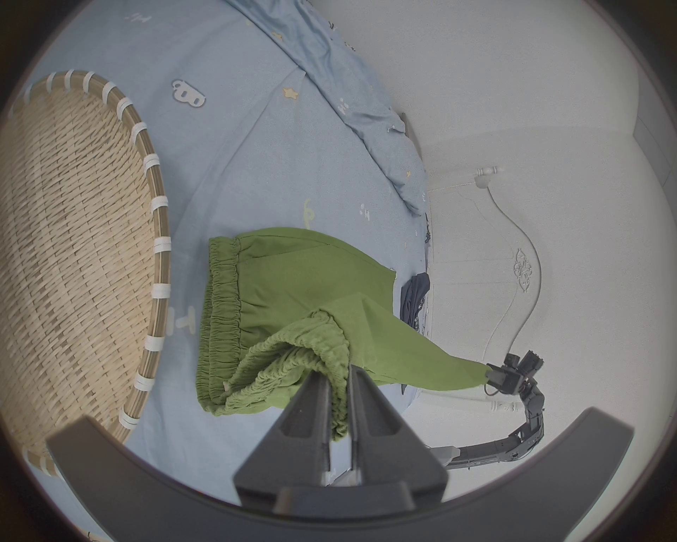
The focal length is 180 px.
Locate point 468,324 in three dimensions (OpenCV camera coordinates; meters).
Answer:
(0.675, 0.279, 0.807)

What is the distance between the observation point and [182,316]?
5.40 inches

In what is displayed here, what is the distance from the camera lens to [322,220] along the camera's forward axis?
31.2 cm

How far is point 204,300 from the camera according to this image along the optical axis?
0.155m

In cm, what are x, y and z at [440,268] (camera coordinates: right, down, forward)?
(60.2, -1.9, 99.1)

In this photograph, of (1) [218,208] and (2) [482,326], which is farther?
(2) [482,326]

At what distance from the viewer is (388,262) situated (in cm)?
54.6

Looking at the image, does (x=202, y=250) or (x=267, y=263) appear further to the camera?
(x=267, y=263)

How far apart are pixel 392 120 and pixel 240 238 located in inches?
25.87

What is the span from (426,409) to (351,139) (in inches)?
46.53

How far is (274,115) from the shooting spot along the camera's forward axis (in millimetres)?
224

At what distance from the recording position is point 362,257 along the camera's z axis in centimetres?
40.1

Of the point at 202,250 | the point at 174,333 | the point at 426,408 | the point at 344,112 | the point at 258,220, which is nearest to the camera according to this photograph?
the point at 174,333

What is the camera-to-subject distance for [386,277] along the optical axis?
1.675 ft

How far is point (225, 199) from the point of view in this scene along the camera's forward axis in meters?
0.176

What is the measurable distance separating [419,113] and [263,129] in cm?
154.7

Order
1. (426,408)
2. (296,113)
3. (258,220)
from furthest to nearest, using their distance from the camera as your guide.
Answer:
(426,408) → (296,113) → (258,220)

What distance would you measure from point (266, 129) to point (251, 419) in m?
0.398

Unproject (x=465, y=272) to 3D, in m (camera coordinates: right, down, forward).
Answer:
(0.703, 0.008, 0.892)

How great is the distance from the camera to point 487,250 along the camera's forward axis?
84.0 centimetres

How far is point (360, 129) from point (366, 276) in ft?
1.301

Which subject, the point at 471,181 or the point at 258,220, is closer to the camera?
the point at 258,220

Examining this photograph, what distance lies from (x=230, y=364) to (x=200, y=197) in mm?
173
